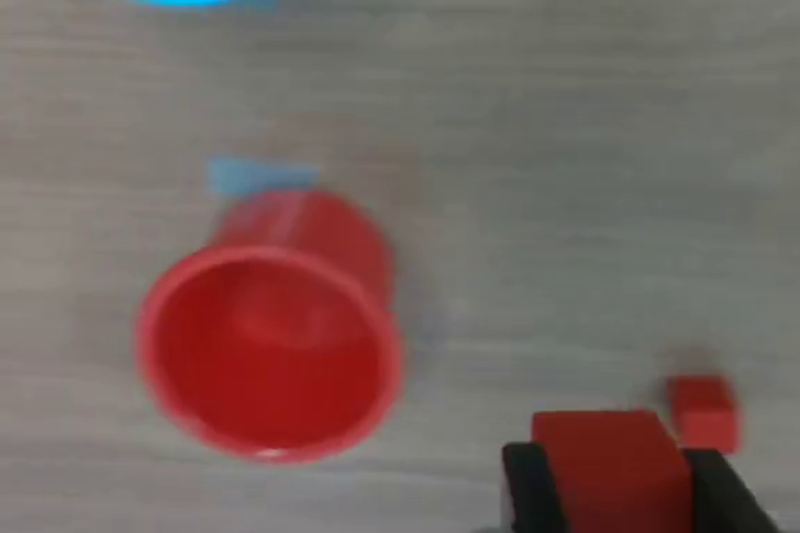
Imagine arms parked at each side of the frame. Which arm, right or left, would need to stretch less to reach the red cup near x=270, y=342?
(a) right
(b) left
Answer: b
If arms enter from the left and right edges of the photo and the nearer arm always does the grasp, should the left arm take the red cup near x=270, y=342?
(a) yes
(b) no
Answer: a
